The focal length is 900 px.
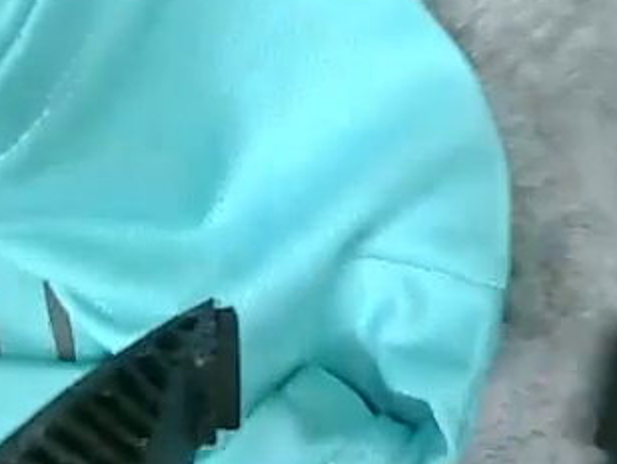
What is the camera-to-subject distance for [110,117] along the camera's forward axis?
16.3 centimetres

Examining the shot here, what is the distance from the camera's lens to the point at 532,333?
19.4 cm

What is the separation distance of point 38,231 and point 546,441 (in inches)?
4.77

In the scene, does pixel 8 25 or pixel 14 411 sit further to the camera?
pixel 14 411

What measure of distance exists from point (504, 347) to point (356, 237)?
50 millimetres

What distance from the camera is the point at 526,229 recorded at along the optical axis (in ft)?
0.59

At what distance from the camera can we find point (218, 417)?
0.13m

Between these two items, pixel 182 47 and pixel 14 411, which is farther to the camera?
pixel 14 411

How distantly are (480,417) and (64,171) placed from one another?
0.11 m

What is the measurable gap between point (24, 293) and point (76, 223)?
2.2 centimetres

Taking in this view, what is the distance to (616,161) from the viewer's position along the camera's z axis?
0.567ft

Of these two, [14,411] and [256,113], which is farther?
[14,411]

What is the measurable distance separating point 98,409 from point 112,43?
7.2 cm

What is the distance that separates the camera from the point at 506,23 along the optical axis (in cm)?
16.0

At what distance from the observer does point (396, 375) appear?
0.18 metres

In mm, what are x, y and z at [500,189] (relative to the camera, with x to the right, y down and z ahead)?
(35, -8, 167)

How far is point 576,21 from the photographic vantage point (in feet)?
0.52

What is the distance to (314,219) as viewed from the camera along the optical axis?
16.6 cm

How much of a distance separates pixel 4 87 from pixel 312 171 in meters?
0.06

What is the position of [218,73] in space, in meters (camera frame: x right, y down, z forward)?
(-0.016, -0.028, 0.160)

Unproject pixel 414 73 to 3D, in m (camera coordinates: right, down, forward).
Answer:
(0.018, -0.027, 0.156)
